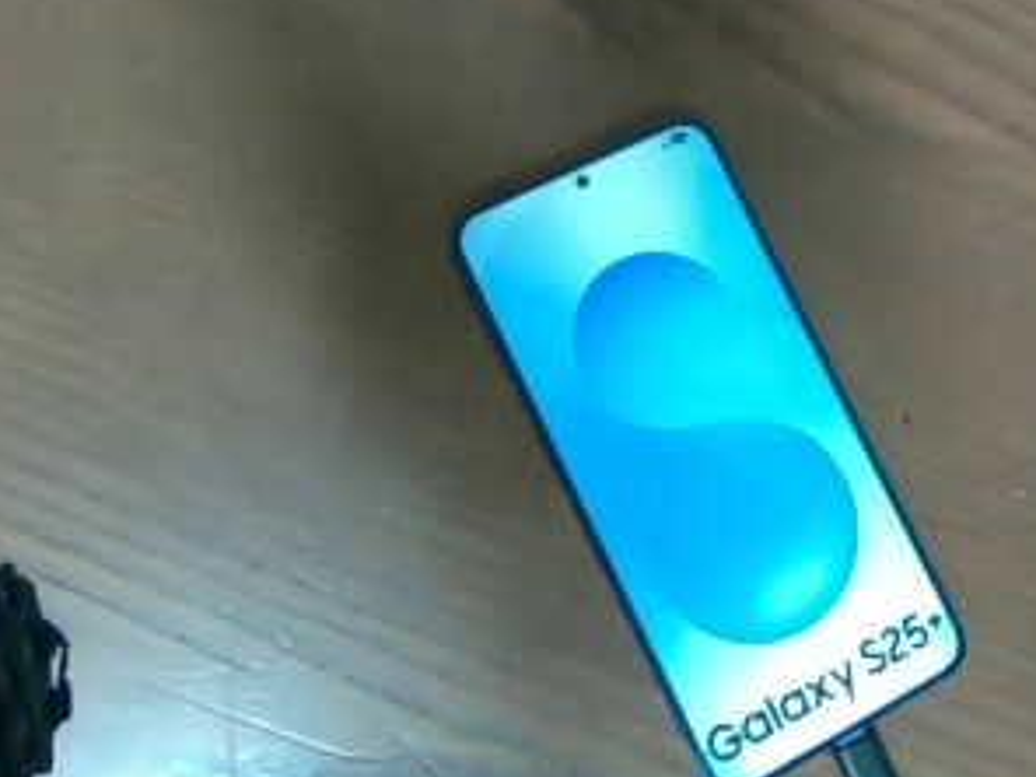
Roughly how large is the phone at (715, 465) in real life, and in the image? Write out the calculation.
Real span ≈ 15.6 cm
Endpoints: (567, 169), (849, 732)
Span in the image = √((849 − 567)² + (732 − 169)²) = 630 px
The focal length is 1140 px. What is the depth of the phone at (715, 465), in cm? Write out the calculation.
Depth = focal length × real span / span in the image = 1140 × 15.6 / 630 = 28.2 cm
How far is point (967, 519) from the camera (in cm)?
30.2
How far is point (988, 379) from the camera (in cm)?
31.0
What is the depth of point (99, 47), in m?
0.29
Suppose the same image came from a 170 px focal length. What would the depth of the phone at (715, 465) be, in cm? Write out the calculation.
Depth = focal length × real span / span in the image = 170 × 15.6 / 630 = 4.2 cm
